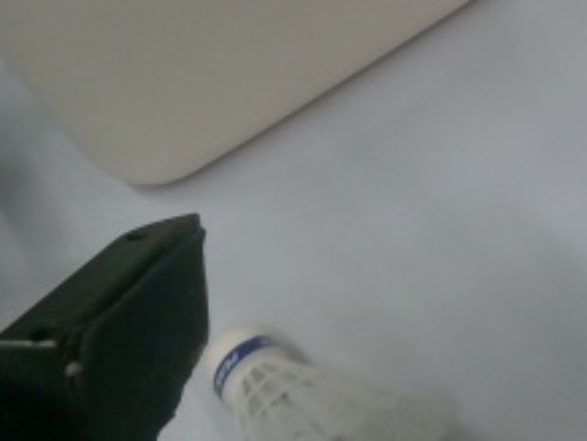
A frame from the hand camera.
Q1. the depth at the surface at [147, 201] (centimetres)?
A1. 27.2 cm.

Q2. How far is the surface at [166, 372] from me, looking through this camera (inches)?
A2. 3.3 in.

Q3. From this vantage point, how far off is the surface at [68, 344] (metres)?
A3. 0.066 m.

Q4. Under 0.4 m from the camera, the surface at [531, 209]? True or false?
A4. True.

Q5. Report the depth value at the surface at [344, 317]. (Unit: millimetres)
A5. 222 mm.

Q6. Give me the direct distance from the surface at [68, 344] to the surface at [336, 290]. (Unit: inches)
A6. 6.6 in.

